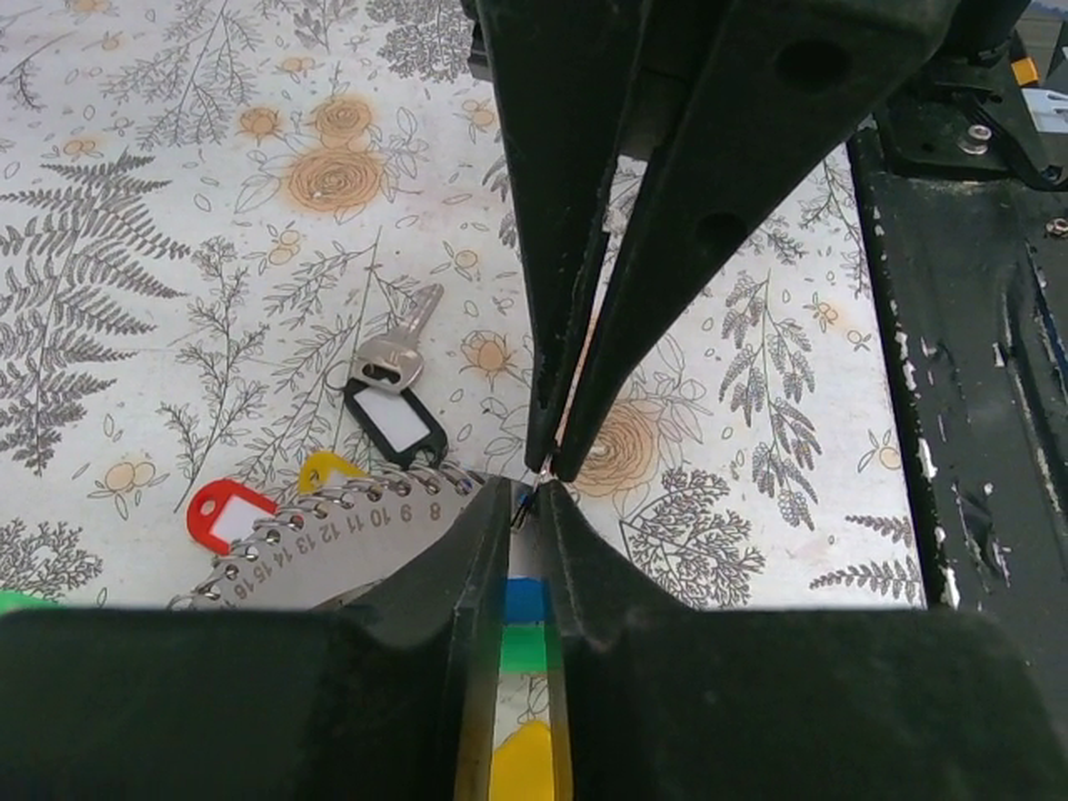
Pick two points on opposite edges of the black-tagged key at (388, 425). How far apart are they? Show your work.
Physical size ~ 2.1 cm
Endpoints: (373, 440), (418, 400)
Size in pixels = sqrt((418 - 373)**2 + (440 - 400)**2) = 60 px
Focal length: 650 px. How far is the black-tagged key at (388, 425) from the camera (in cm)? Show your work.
Depth = focal length * physical size / size in pixels = 650 * 2.1 / 60 = 22.8 cm
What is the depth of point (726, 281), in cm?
26.4
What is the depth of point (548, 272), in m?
0.115
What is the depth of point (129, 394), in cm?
23.3
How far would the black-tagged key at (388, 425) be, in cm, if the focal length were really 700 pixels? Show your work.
Depth = focal length * physical size / size in pixels = 700 * 2.1 / 60 = 24.5 cm
